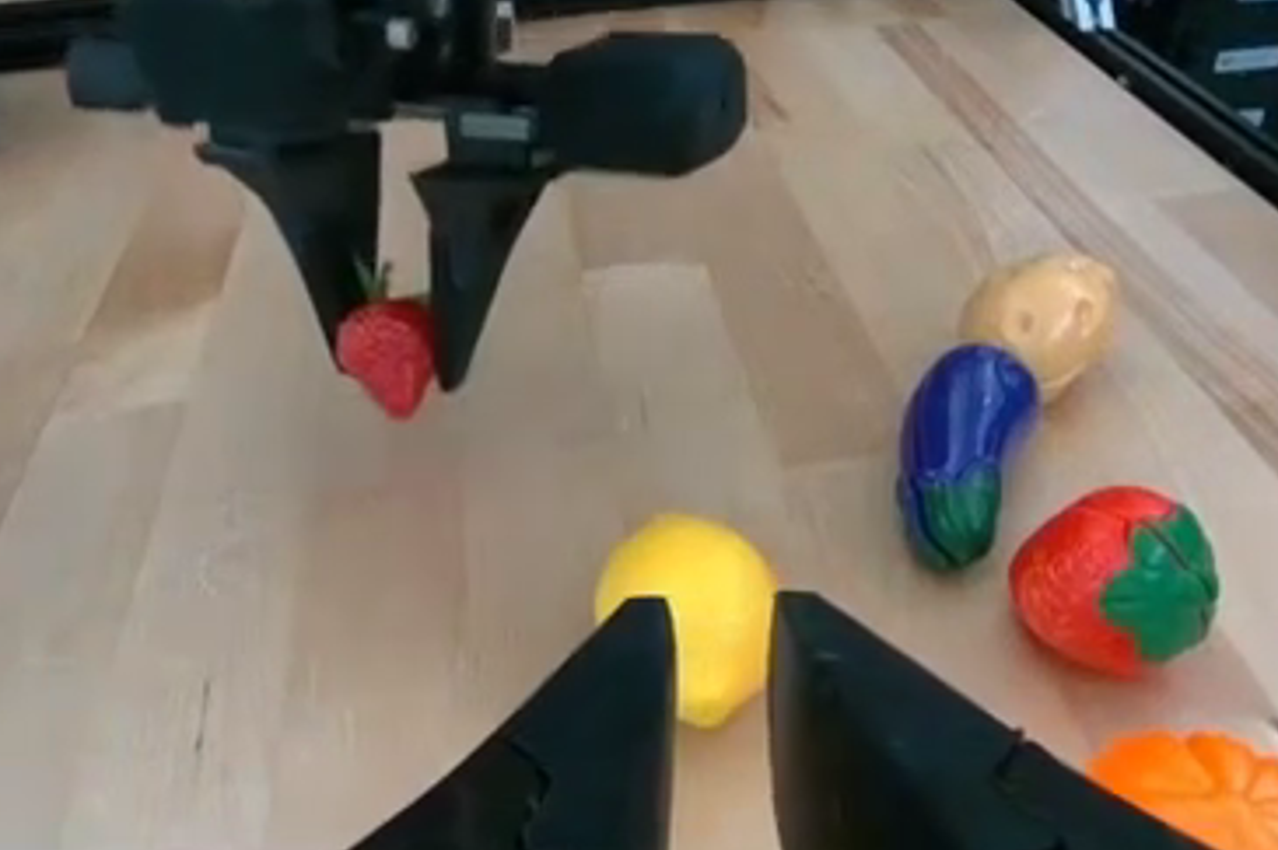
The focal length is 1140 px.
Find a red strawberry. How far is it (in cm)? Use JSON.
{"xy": [386, 358], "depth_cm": 32.4}
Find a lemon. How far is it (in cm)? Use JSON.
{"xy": [684, 561], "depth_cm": 25.6}
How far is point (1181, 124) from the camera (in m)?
0.520
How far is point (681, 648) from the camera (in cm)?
24.7
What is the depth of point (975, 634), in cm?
28.4
